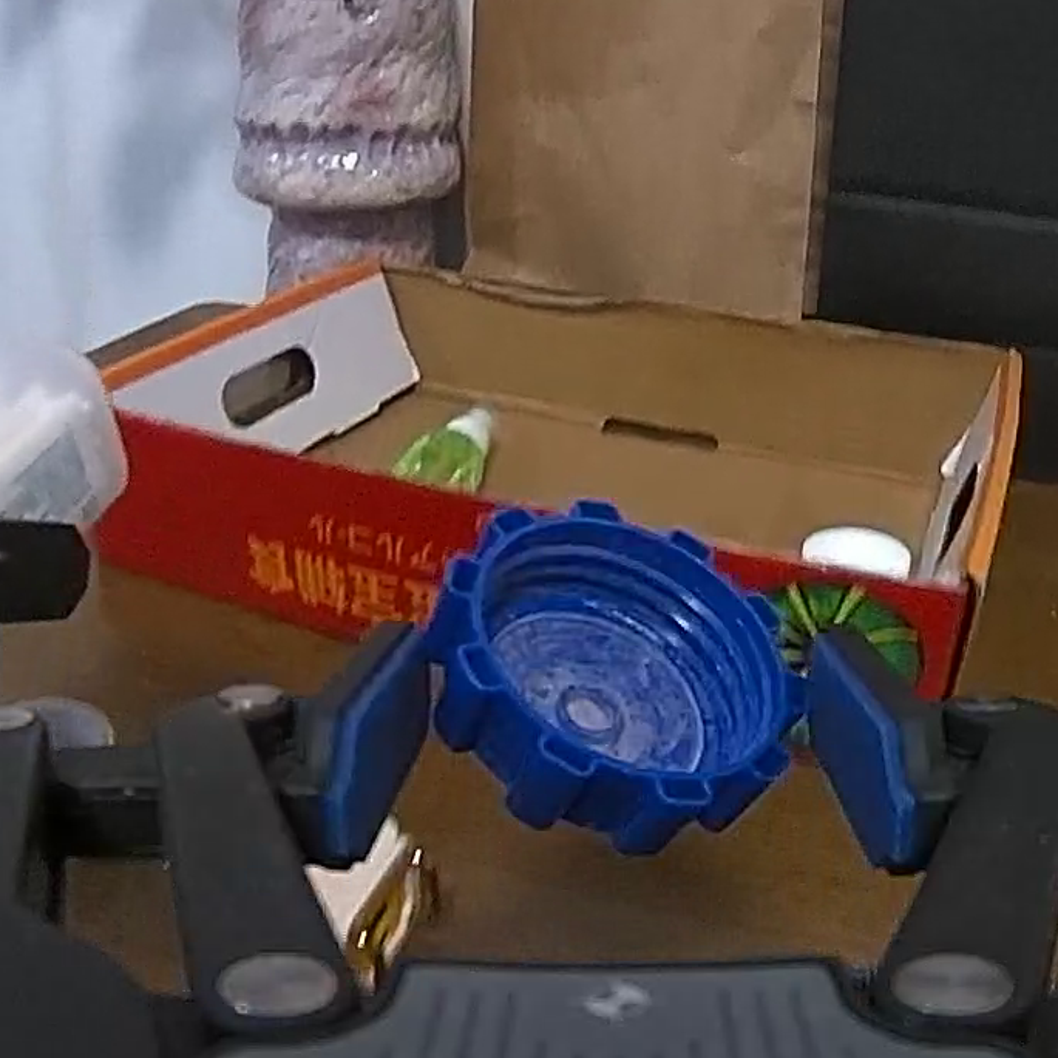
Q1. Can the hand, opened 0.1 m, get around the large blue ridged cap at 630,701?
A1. Yes.

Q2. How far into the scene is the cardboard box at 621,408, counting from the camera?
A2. 58.2 cm.

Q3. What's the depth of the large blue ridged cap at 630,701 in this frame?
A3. 14.6 cm.

